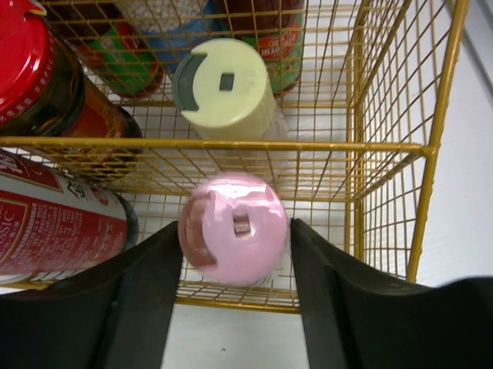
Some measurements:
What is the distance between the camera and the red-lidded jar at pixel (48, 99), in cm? Roughly 13.8 centimetres from the viewpoint.
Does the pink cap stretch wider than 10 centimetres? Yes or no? No
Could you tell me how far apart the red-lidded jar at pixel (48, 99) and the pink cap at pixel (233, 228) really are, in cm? About 10.4 centimetres apart.
